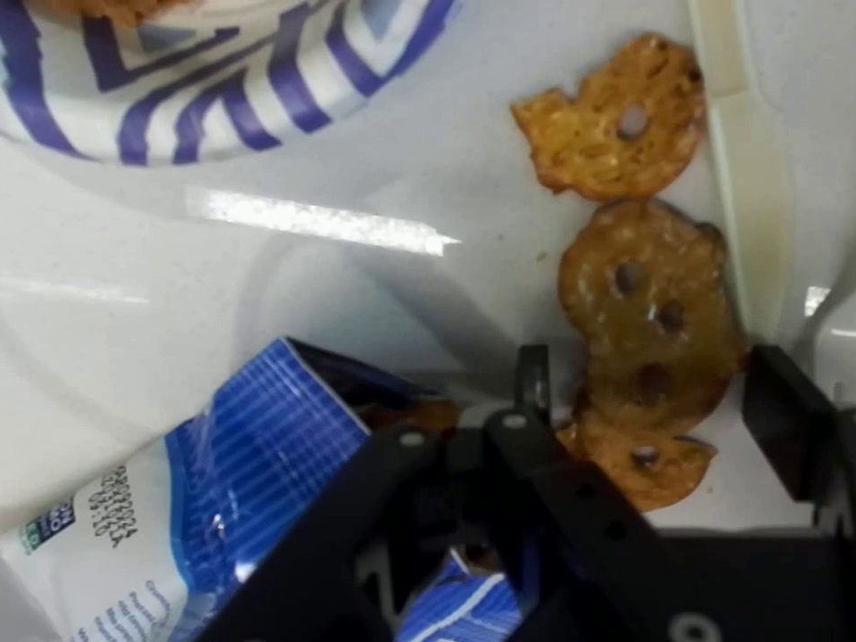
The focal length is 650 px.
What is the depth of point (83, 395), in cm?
17.9
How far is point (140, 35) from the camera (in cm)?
13.8
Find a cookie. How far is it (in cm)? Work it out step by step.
Location: (599, 159)
Edges: (536, 174), (701, 86)
Size in the image = sqrt((701 - 536)^2 + (174 - 86)^2) = 187 px
True size: about 4.1 cm
Depth = focal length * true size / size in the image = 650 * 4.1 / 187 = 14.3 cm
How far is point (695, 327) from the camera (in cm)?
16.1
